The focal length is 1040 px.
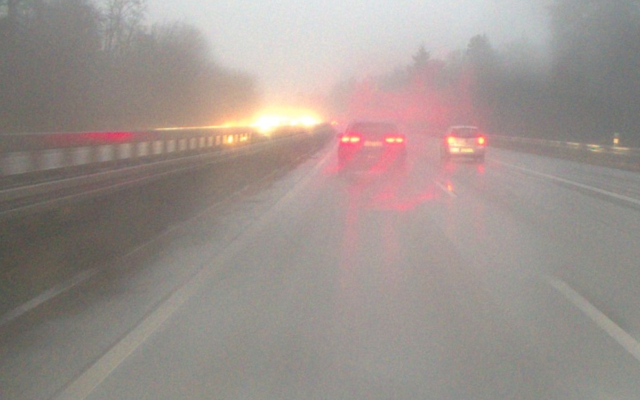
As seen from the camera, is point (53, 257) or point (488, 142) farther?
point (488, 142)

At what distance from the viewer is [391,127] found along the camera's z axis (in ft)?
87.9

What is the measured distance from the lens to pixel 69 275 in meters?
9.54

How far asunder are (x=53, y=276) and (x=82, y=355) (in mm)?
2804

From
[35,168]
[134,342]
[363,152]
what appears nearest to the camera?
[134,342]

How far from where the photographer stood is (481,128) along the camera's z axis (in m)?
41.2

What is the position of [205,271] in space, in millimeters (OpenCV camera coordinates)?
(-1160, 688, 10831)

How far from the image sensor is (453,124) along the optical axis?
41.1 meters

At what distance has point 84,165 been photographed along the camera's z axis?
47.4ft

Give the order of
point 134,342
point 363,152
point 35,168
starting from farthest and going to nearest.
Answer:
point 363,152 > point 35,168 > point 134,342

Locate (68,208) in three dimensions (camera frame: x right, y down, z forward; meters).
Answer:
(-3.31, 0.10, 14.12)

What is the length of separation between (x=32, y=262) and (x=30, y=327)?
2.51 metres

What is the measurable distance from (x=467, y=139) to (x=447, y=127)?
91 cm

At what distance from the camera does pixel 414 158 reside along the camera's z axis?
27.0 m

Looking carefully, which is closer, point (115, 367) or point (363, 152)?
point (115, 367)

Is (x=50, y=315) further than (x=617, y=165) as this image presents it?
No

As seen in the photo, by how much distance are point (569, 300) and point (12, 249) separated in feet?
18.5

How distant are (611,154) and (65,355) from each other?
36830 millimetres

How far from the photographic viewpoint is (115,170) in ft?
54.5

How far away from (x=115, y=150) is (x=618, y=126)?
94.6 feet

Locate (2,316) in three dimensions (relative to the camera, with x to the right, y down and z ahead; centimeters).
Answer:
(-228, 79, 781)

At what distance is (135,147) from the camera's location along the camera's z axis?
711 inches

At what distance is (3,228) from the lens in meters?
11.5
